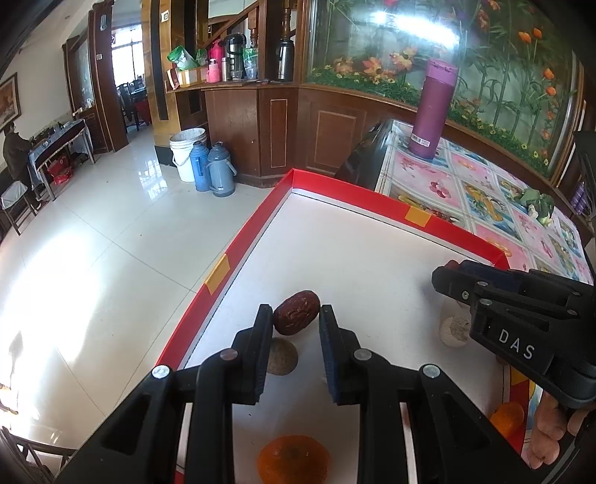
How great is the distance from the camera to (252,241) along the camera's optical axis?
17.6 centimetres

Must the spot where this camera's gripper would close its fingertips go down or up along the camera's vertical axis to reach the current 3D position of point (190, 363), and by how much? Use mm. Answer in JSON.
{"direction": "down", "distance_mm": 34}

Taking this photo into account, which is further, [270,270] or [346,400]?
[270,270]

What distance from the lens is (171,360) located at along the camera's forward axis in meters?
0.103

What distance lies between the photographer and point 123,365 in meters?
0.724

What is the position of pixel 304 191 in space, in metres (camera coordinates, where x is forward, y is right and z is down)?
(0.228, 0.009, -0.061)

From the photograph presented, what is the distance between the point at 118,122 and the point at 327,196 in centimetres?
361.6

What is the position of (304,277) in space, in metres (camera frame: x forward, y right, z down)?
(0.168, 0.006, 0.019)

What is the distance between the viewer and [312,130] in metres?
1.287

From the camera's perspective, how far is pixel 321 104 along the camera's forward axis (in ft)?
3.747

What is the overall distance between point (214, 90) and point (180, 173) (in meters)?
0.742

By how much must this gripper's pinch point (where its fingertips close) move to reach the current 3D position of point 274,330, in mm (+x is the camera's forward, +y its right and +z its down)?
(0, -12, 12)

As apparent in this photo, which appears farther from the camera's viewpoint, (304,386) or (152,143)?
(152,143)

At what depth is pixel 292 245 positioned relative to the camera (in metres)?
0.187

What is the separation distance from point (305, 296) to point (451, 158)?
53.4cm

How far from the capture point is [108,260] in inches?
42.77

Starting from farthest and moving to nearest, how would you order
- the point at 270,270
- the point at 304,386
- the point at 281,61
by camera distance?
the point at 281,61 → the point at 270,270 → the point at 304,386

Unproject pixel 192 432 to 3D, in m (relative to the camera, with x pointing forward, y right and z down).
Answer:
(0.040, -0.026, 0.045)

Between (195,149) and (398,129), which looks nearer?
(398,129)

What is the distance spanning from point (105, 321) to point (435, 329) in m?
1.325

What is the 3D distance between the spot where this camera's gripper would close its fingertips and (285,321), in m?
0.016

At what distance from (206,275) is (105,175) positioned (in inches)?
82.60

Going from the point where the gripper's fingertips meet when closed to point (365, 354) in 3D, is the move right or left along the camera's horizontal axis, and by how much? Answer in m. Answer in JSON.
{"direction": "right", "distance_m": 0.025}

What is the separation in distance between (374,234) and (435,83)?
1.168ft

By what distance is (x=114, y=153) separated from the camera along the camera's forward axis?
2219 mm

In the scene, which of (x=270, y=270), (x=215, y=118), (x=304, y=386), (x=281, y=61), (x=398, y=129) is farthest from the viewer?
(x=215, y=118)

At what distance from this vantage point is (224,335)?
0.134m
